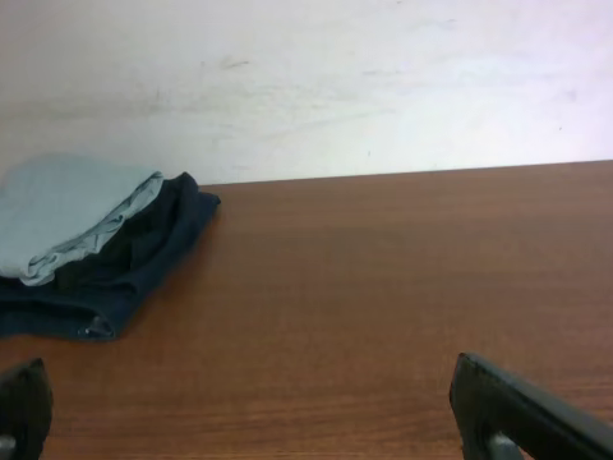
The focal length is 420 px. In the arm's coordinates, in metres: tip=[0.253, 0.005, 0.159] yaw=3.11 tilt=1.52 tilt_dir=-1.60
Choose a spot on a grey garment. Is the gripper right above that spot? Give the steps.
Grey garment: at (36, 210)
Spot straight below the gripper: below the image
Error right in the image ~ -0.236 m
Error up in the image ~ 0.321 m
Image right, in the arm's axes = (cos(yaw), sin(yaw)) = (cos(3.11), sin(3.11)) = (-1.000, 0.032)
Image up, in the arm's axes = (-sin(yaw), cos(yaw)) = (-0.032, -1.000)
Move = error right * image right + error up * image up = -0.236 * (-1.000, 0.032) + 0.321 * (-0.032, -1.000) = (0.226, -0.329) m
Target = tip + move = (0.253, 0.005) + (0.226, -0.329) = (0.479, -0.324) m
Length of the move = sqrt(0.226**2 + (-0.329)**2) = 0.399 m
Lined up (within 0.02 m)? 0.399 >= 0.02, so no
